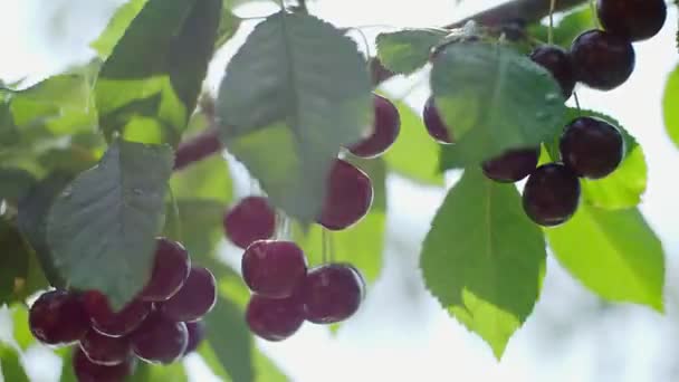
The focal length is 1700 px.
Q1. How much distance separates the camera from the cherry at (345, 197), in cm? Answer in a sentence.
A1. Relative to the camera, the cherry at (345, 197) sits at a depth of 41.8 cm.

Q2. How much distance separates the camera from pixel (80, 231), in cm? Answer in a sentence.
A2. Relative to the camera, pixel (80, 231) sits at a depth of 37.6 cm.

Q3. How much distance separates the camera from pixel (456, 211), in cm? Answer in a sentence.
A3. Relative to the camera, pixel (456, 211) sits at a depth of 45.5 cm.

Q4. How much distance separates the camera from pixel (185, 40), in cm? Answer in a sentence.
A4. Relative to the camera, pixel (185, 40) sits at a depth of 41.5 cm.

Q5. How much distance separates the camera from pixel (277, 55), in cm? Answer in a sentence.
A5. Relative to the camera, pixel (277, 55) sits at a depth of 37.0 cm.

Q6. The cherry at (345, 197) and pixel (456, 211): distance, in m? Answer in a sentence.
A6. The distance of the cherry at (345, 197) from pixel (456, 211) is about 0.048 m.

